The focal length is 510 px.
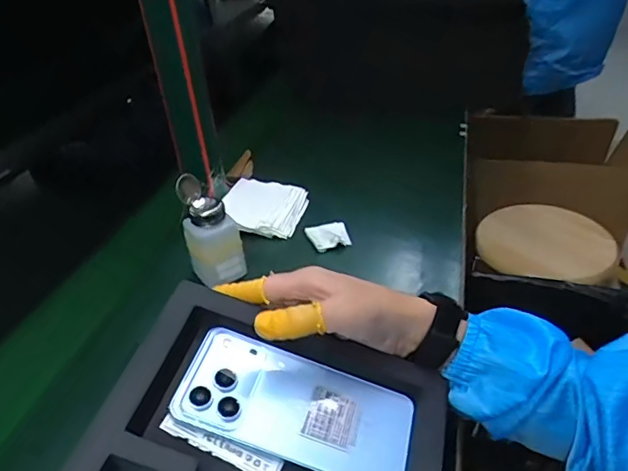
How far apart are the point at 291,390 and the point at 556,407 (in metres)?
0.193

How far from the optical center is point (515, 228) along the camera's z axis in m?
1.125

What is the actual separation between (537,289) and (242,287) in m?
0.561

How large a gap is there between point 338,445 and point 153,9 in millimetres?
490

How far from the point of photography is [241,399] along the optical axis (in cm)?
34.9

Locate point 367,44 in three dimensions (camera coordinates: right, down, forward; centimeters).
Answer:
(12.4, -44.5, 117.3)

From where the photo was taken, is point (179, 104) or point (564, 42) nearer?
point (179, 104)

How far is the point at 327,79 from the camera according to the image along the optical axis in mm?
1481

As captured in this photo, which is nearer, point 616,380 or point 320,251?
point 616,380

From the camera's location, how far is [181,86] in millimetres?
616

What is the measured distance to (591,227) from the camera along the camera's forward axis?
108.3cm

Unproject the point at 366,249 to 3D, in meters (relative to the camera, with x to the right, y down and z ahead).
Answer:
(0.068, 0.018, 0.655)

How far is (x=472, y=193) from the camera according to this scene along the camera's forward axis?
4.397 ft

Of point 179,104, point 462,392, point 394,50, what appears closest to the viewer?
point 462,392

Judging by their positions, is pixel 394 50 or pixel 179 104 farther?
pixel 394 50

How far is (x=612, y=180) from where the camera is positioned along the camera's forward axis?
52.26 inches

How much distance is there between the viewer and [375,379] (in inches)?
14.95

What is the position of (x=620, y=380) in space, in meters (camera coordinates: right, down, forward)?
(0.201, 0.095, 0.325)

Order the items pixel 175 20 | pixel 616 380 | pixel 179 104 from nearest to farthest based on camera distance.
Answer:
pixel 616 380, pixel 175 20, pixel 179 104

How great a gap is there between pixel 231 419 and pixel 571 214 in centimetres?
103.0

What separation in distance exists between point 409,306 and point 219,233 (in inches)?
10.41

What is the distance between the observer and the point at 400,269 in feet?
2.014

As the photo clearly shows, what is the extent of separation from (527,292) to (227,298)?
0.569 metres
